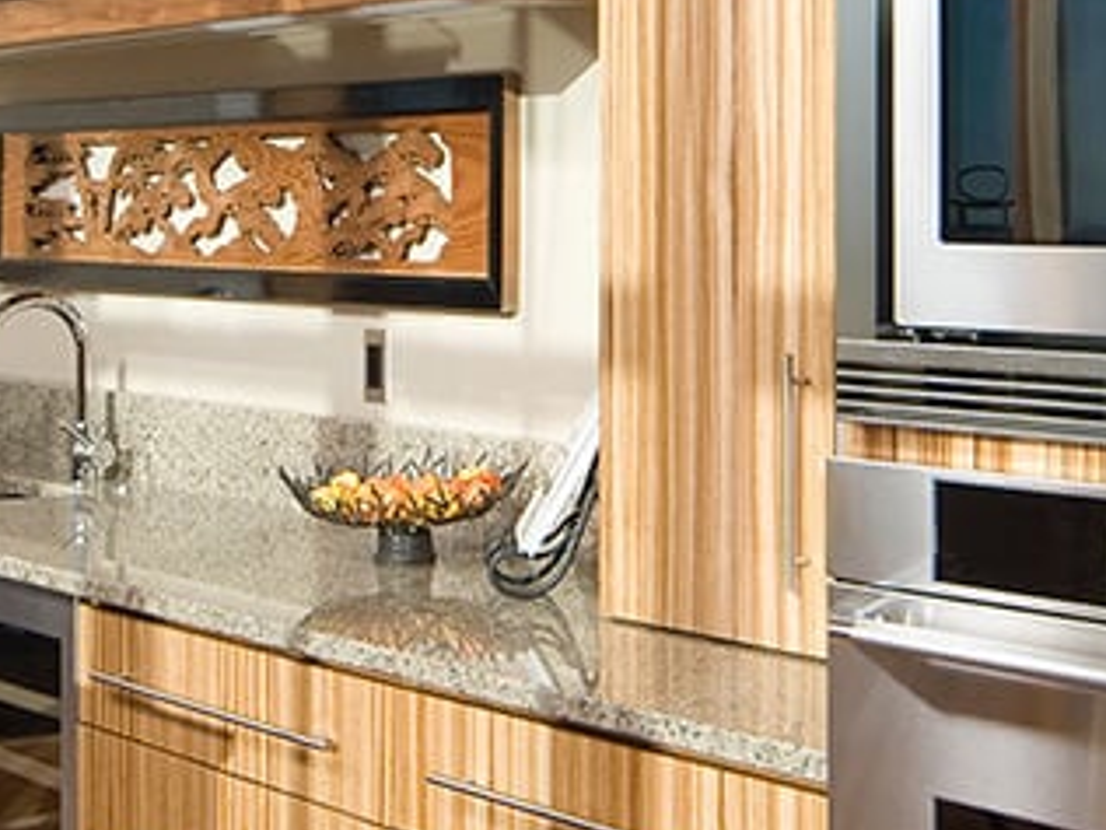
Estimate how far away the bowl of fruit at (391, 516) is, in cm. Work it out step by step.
Edge pixels: (279, 477), (519, 477)
Real size ≈ 30.0 cm
Size in the image = 519 − 279 = 240 px
Focal length ≈ 2680 px
Distance from the camera = focal length × real size ÷ size in the image = 2680 × 30.0 ÷ 240 = 335.0 cm
